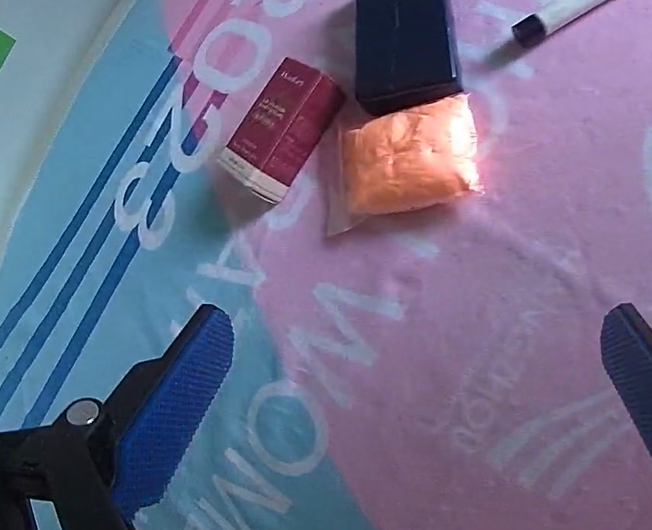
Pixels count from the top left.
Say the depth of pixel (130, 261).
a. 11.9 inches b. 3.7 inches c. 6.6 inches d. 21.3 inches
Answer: a
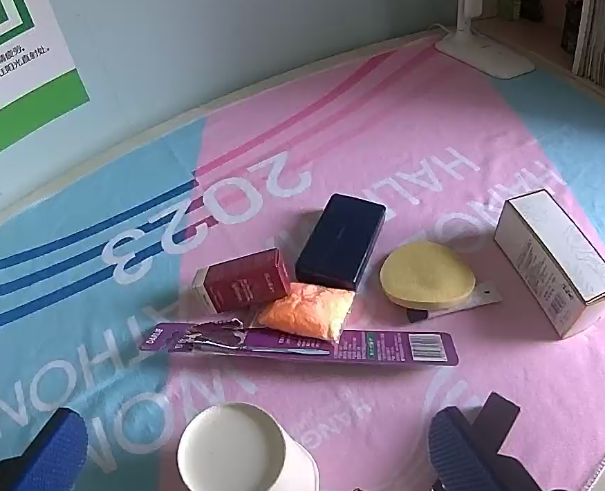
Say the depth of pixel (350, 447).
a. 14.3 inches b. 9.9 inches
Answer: b
